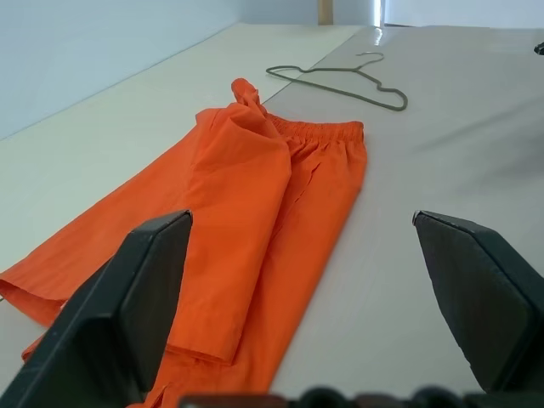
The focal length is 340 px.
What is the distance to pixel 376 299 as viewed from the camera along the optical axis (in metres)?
0.250

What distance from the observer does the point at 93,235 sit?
0.340 metres

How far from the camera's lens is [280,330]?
227mm

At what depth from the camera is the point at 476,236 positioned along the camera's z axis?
7.5cm

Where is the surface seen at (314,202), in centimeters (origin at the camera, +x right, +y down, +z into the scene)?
(4.1, 0.0, 31.3)

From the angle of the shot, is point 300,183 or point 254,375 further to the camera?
point 300,183

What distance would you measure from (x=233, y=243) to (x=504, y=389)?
230 mm

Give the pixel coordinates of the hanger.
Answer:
[340, 78]

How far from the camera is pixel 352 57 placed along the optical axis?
64.2cm

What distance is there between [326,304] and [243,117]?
207mm

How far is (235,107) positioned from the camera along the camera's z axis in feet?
1.178

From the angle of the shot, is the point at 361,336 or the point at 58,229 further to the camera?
the point at 58,229

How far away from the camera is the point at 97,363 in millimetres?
62

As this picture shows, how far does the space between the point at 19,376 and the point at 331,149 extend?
13.87 inches

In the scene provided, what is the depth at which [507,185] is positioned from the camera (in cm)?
31.5

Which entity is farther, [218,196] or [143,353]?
[218,196]

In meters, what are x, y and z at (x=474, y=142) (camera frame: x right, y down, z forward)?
(0.228, -0.067, 0.374)

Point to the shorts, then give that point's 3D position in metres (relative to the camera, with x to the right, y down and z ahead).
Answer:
[247, 205], at (-0.021, 0.002, 0.309)
